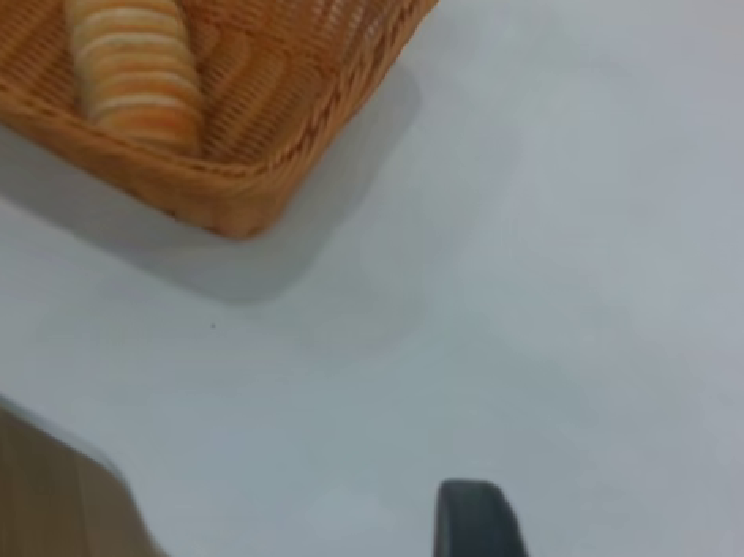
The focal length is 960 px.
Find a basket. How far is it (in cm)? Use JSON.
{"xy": [294, 161], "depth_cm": 41.9}
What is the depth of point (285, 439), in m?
0.457
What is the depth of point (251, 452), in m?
0.453
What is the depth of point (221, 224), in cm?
47.6
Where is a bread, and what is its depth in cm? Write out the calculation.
Pixel: (138, 59)
Opposite edges: (76, 73), (189, 50)
Size in the image = sqrt((189 - 76)**2 + (73 - 50)**2) = 115 px
Physical size ~ 6.1 cm
Depth = focal length * physical size / size in the image = 960 * 6.1 / 115 = 50.9 cm
